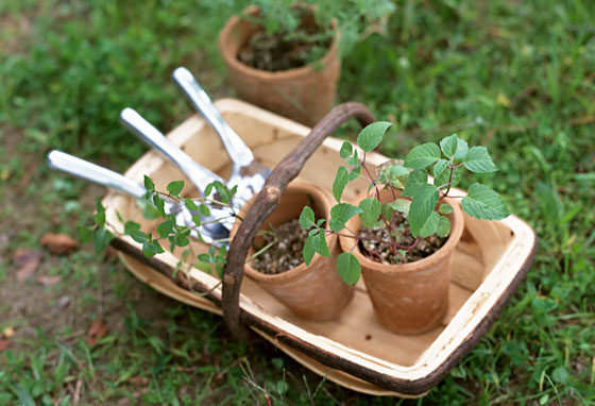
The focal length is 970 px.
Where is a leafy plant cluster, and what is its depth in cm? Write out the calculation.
Pixel: (406, 187)
Edge pixels: (306, 227), (493, 164)
Apparent size = sqrt((493 - 306)^2 + (227 - 164)^2) = 197 px
Actual size: about 18.8 cm
Distance = focal length * actual size / apparent size = 970 * 18.8 / 197 = 92.6 cm
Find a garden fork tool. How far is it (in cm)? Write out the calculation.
Pixel: (130, 188)
Edge pixels: (49, 154), (225, 237)
Apparent size = sqrt((225 - 49)^2 + (237 - 154)^2) = 195 px
Actual size: about 22.4 cm
Distance = focal length * actual size / apparent size = 970 * 22.4 / 195 = 111.4 cm
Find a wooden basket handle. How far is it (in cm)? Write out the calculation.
Pixel: (272, 202)
Edge pixels: (223, 319), (340, 104)
Apparent size = sqrt((340 - 223)^2 + (319 - 104)^2) = 245 px
Actual size: about 25.3 cm
Distance = focal length * actual size / apparent size = 970 * 25.3 / 245 = 100.2 cm
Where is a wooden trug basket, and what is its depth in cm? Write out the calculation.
Pixel: (358, 322)
Edge pixels: (129, 175), (486, 332)
Apparent size = sqrt((486 - 129)^2 + (332 - 175)^2) = 390 px
Actual size: about 43.3 cm
Distance = focal length * actual size / apparent size = 970 * 43.3 / 390 = 107.7 cm
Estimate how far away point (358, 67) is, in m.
1.476
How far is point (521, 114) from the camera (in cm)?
139.1
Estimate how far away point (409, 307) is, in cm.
104.9
